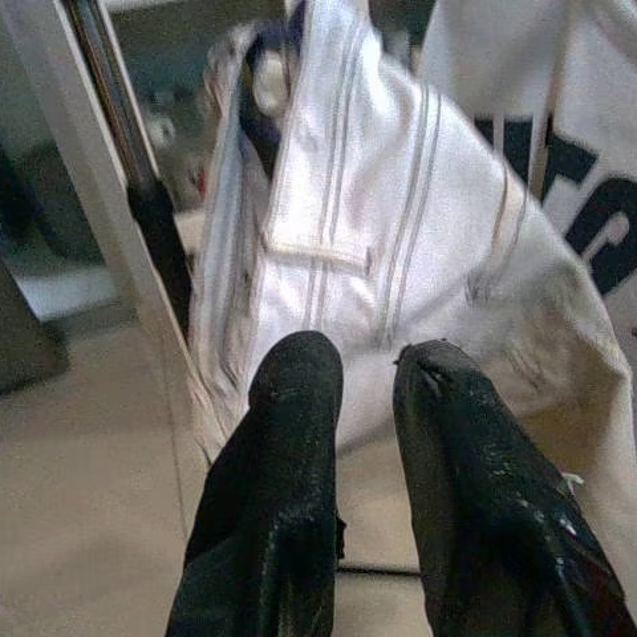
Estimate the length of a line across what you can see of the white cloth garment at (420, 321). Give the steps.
Real span ≈ 24.7 cm
Endpoints: (191, 346), (600, 302)
Span in pixels = √((600 − 191)² + (346 − 302)²) = 411 px
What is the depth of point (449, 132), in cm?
25.1
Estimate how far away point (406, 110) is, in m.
0.259
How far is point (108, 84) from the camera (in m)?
0.342
